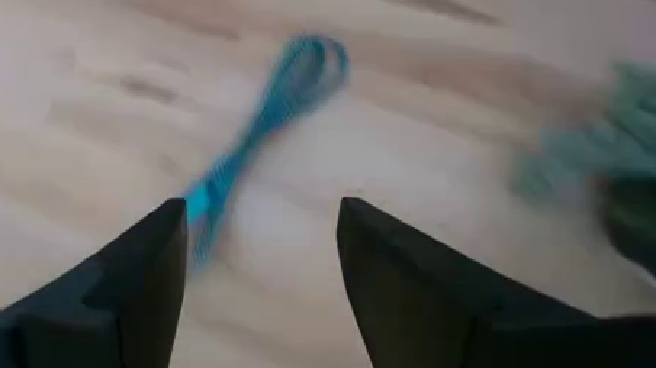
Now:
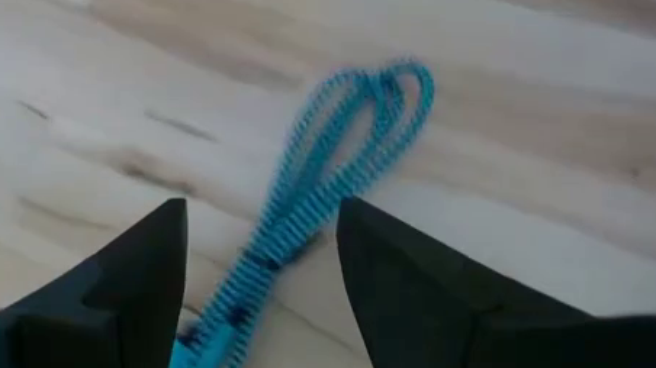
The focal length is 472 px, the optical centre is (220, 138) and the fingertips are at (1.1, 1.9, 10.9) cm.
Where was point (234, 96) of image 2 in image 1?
[202, 45]
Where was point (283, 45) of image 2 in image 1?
[233, 16]
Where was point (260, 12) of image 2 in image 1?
out of view
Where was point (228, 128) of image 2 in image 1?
[199, 63]
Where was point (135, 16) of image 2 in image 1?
out of view
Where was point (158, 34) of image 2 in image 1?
[153, 9]
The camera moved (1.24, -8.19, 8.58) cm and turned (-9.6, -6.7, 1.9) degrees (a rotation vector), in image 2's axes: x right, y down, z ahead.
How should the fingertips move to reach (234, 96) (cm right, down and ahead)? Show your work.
Match in image 1: (202, 45)
Lens distortion: small
Corrected for the turn = (202, 45) rotated by (9.6, 6.7, -1.9) degrees = (253, -41)
Shift in y = -41 - 96 = -137 px
Pixels from centre = -41 - 138 = -179 px
Depth = (focal length * move down - pixels from centre * move ahead) / shift = (472 * (-8.19) - (-179) * 8.58) / (-137) = (-3865.68 - (-1535.82)) / (-137) = -2329.86 / (-137) = 17.0 cm
Right of the camera = (x - centre x) * depth / focal length = (234 - 220) * 17.0 / 472 = 0.5 cm
Down from the camera = (y - centre y) * depth / focal length = (96 - 138) * 17.0 / 472 = -1.5 cm
From the fingertips = (right, down, depth) - fingertips = (0.5, -1.5, 17.0) - (1.1, 1.9, 10.9) = (-0.6, -3.4, 6.1) cm
If I closed now, would that point be between the fingertips? no
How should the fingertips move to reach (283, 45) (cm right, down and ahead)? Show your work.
Match in image 1: (233, 16)
Lens distortion: small
Corrected for the turn = (233, 16) rotated by (9.6, 6.7, -1.9) degrees = (286, -76)
Shift in y = -76 - 45 = -121 px
Pixels from centre = -76 - 138 = -214 px
Depth = (focal length * move down - pixels from centre * move ahead) / shift = (472 * (-8.19) - (-214) * 8.58) / (-121) = (-3865.68 - (-1836.12)) / (-121) = -2029.56 / (-121) = 16.8 cm
Right of the camera = (x - centre x) * depth / focal length = (283 - 220) * 16.8 / 472 = 2.2 cm
Down from the camera = (y - centre y) * depth / focal length = (45 - 138) * 16.8 / 472 = -3.3 cm
From the fingertips = (right, down, depth) - fingertips = (2.2, -3.3, 16.8) - (1.1, 1.9, 10.9) = (1.1, -5.2, 5.9) cm
If I closed now, would that point be between the fingertips? no
